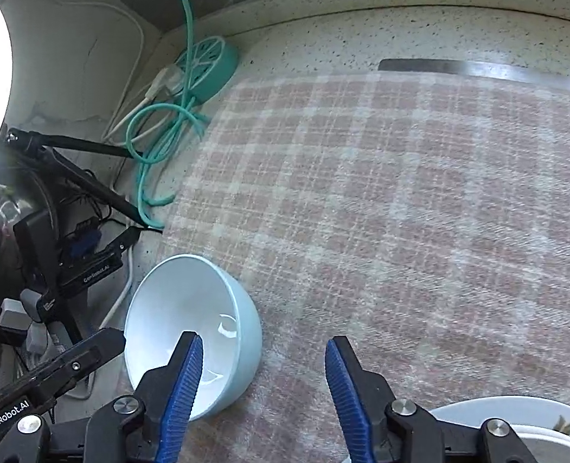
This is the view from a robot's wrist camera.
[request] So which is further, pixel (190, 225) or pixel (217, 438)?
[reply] pixel (190, 225)
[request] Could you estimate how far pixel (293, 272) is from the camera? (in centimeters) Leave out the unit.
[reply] 23.2
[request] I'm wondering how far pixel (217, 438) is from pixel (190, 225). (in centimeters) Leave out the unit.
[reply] 18.8
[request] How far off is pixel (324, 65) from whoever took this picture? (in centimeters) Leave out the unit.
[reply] 33.1
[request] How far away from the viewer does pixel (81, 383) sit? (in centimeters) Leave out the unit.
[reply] 37.0
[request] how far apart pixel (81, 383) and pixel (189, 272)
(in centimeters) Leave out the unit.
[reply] 32.4
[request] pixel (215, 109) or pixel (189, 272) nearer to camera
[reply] pixel (189, 272)
